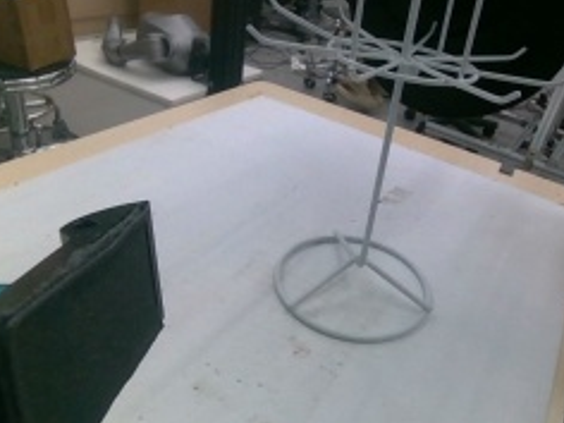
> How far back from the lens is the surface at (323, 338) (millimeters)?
392 millimeters.
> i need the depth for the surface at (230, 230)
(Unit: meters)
0.507 meters.
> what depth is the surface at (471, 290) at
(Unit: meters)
0.464 meters.
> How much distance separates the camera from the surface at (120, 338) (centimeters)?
7.7 centimeters.
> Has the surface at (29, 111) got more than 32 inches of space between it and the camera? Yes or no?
Yes.
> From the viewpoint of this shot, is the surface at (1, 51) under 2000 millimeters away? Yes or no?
Yes.
